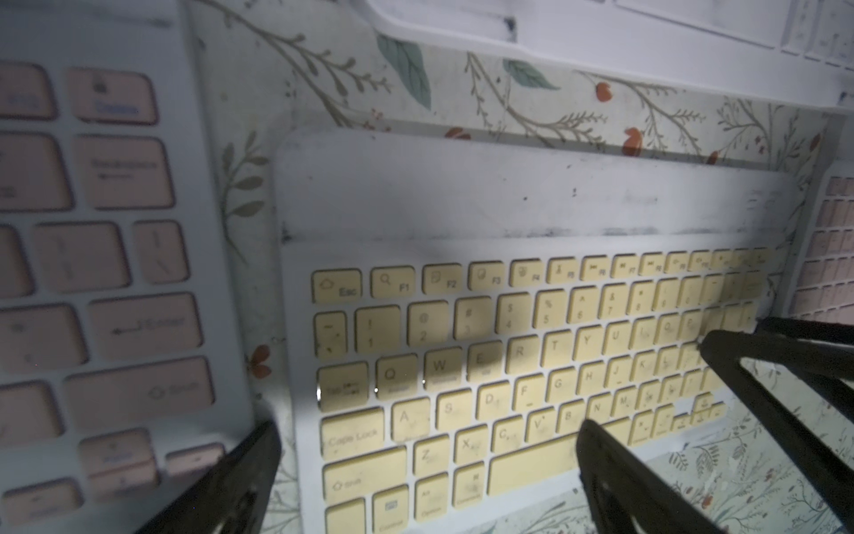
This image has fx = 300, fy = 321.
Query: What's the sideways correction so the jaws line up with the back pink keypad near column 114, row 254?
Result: 0.075 m left
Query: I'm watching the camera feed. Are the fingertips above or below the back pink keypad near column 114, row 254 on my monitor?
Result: below
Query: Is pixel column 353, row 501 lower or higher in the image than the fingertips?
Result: lower
